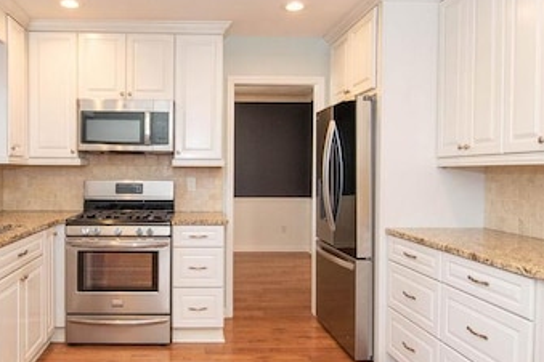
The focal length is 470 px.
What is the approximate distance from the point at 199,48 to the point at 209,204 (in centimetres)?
130

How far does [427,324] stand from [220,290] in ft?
4.57

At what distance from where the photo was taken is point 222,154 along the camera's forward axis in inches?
149

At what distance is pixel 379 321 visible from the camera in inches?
127

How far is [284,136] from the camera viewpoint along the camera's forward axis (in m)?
7.38

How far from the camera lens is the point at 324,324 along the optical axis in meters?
3.82

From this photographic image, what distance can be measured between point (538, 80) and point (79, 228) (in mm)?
2789

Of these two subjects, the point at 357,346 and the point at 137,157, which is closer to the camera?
the point at 357,346

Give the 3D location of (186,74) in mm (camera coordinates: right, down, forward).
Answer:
(-681, -838, 3615)

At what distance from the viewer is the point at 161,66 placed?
3.57 m

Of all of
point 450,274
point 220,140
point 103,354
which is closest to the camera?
point 450,274

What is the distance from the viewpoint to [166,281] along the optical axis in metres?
3.30

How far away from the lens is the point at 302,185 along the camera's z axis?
7413 millimetres

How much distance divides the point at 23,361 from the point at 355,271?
2.12 metres

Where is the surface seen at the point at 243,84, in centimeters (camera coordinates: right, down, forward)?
(-28, -85, 413)

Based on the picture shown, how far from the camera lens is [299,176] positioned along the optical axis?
741 centimetres

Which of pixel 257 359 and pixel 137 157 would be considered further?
pixel 137 157

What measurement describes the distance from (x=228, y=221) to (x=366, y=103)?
1286mm

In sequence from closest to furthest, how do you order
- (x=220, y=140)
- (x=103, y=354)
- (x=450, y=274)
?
(x=450, y=274), (x=103, y=354), (x=220, y=140)

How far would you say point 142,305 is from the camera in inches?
128

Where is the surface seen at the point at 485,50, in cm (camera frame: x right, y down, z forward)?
(112, -71, 276)

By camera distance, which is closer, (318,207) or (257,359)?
(257,359)

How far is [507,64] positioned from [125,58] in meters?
2.52
